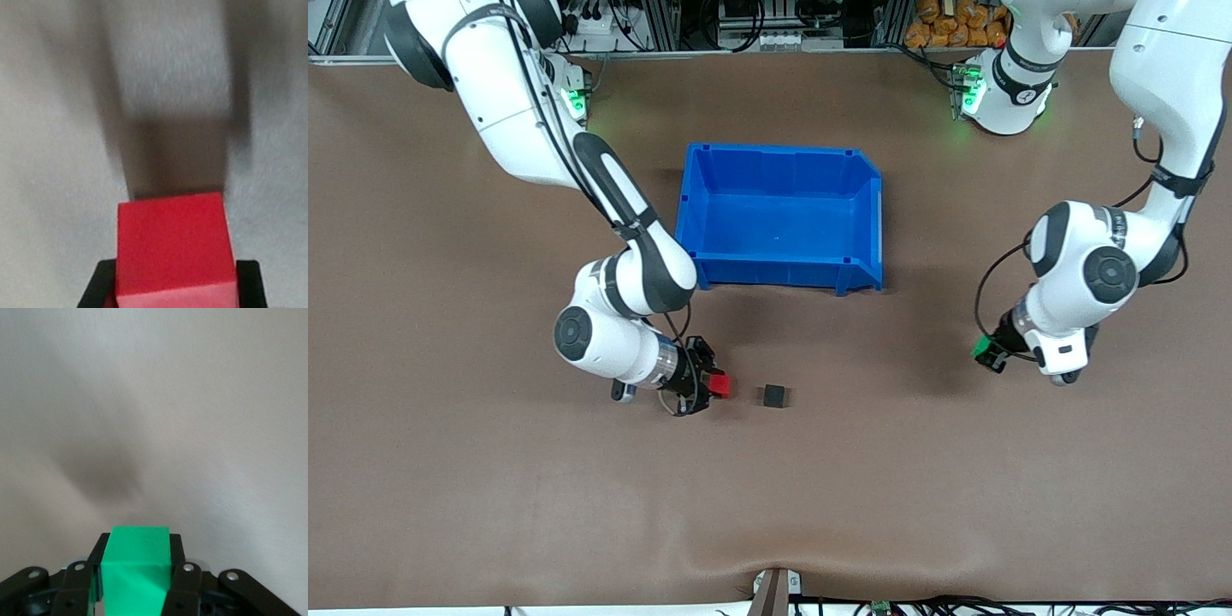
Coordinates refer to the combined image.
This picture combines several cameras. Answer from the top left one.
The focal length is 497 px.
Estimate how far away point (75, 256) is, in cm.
20.6
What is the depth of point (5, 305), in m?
0.22
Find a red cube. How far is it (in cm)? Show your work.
Pixel: (174, 273)
Opposite edges: (115, 280), (234, 266)
Span in pixels = sqrt((234 - 115)^2 + (280 - 266)^2) = 120 px
Actual span ≈ 3.5 cm
Depth = focal length * actual span / span in pixels = 497 * 3.5 / 120 = 14.5 cm
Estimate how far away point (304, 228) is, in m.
0.20
